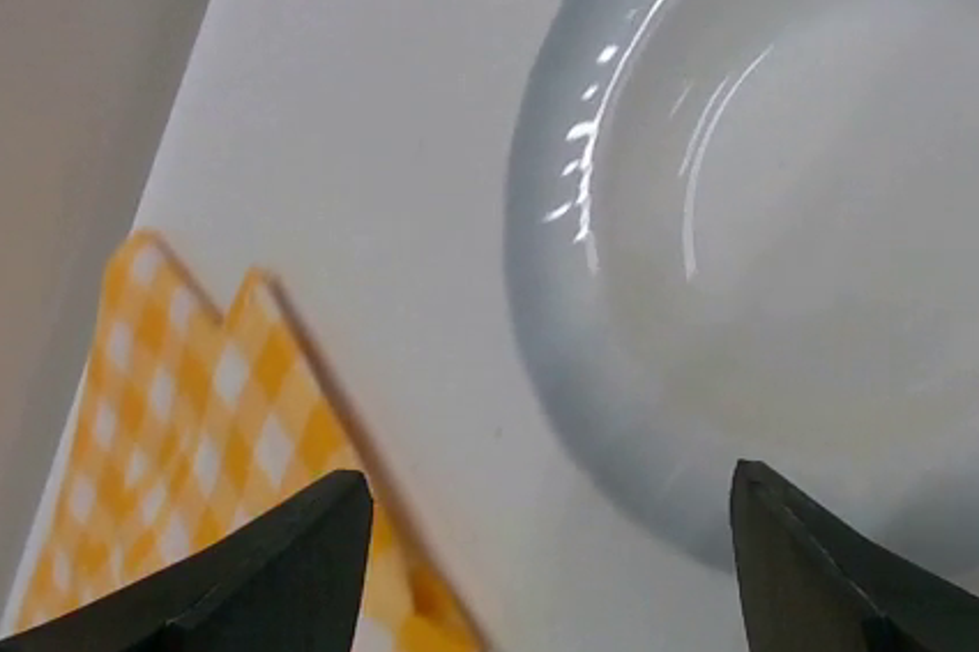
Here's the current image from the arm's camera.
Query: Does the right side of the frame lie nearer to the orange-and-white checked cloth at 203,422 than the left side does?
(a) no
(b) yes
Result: (a) no
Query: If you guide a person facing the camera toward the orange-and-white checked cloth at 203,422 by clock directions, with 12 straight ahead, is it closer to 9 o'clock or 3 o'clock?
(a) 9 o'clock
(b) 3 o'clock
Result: (b) 3 o'clock
